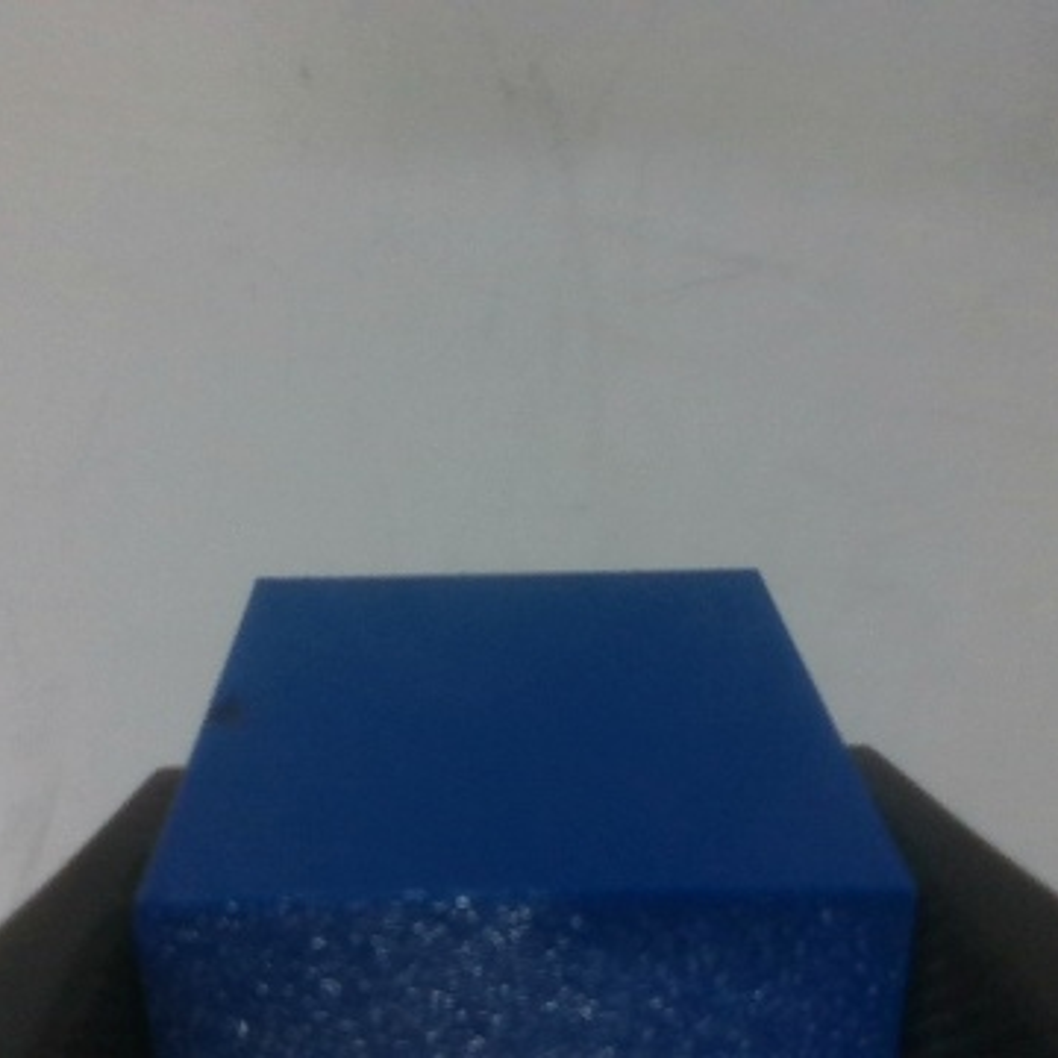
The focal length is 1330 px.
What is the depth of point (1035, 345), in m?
0.224
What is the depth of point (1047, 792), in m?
0.251
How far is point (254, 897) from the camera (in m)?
0.091
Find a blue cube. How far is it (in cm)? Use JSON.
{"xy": [527, 850], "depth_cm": 9.8}
